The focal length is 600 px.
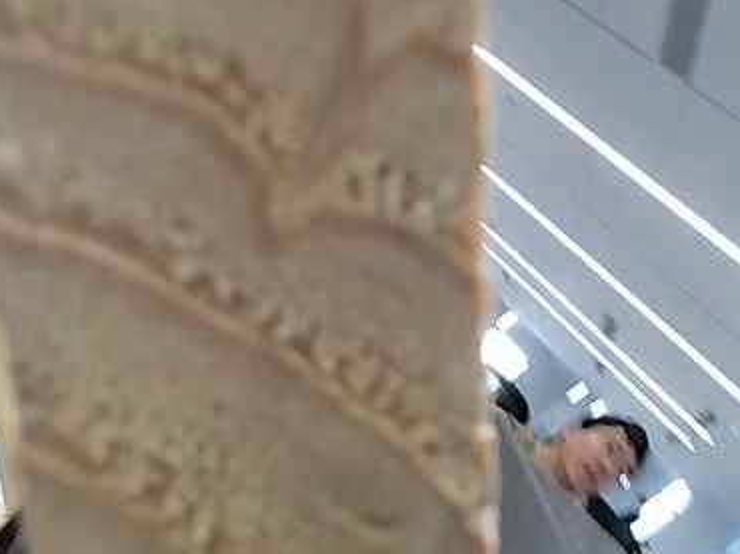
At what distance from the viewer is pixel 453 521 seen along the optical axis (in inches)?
1.92

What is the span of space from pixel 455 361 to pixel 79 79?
0.038 m

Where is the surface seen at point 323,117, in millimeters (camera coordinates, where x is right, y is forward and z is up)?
(-4, 51, 13)

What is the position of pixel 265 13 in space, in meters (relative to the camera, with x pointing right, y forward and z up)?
(-0.008, 0.051, 0.020)

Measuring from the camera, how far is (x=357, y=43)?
2.03 inches

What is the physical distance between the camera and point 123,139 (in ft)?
0.165

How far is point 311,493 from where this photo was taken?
0.049m

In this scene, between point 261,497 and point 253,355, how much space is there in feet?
0.040

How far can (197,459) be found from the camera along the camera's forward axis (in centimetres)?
4.9

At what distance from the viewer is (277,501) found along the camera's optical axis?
0.161 feet

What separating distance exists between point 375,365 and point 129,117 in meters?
0.028

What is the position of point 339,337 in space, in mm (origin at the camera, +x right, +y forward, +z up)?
(-3, 51, -5)

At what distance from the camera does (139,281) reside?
1.96 inches

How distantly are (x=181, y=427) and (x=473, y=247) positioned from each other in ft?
0.094

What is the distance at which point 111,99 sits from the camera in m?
0.050

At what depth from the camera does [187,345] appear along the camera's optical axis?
5.0 centimetres
